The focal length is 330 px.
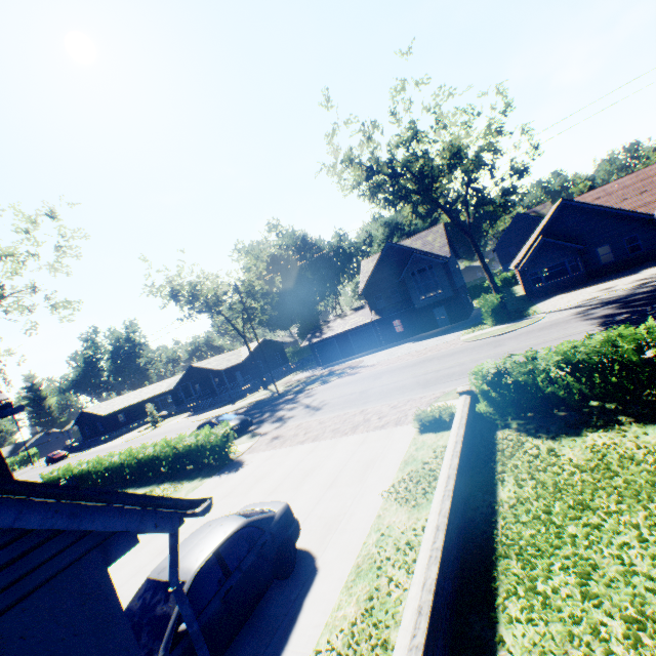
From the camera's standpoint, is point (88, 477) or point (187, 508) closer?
point (187, 508)

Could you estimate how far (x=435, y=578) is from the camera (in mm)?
4758

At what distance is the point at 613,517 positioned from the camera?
5.49m

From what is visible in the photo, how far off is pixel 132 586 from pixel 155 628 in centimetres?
518

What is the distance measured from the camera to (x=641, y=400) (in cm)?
848

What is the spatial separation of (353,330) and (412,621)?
3759cm

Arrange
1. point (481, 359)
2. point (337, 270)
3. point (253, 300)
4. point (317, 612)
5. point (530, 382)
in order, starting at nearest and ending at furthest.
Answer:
point (317, 612) < point (530, 382) < point (481, 359) < point (253, 300) < point (337, 270)

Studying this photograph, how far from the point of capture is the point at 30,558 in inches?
116

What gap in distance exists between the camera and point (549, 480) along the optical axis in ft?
22.6

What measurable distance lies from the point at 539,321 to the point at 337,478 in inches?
713

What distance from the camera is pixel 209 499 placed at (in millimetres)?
3855

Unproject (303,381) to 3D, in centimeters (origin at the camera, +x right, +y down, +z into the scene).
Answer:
(-265, 592, 3609)

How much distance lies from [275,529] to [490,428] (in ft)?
22.7

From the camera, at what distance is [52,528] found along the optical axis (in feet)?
9.24

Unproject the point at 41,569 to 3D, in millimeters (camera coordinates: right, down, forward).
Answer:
(-2595, 2186, 2971)

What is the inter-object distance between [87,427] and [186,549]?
231 feet

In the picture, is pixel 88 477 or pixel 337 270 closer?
pixel 88 477

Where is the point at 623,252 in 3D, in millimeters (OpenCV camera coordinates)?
(25835, -6582, 28656)

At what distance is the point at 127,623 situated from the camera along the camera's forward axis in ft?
11.0

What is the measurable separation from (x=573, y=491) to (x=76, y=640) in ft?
25.7

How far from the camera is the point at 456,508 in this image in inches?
257

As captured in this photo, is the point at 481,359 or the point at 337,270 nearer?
the point at 481,359

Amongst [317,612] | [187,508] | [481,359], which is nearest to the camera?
[187,508]
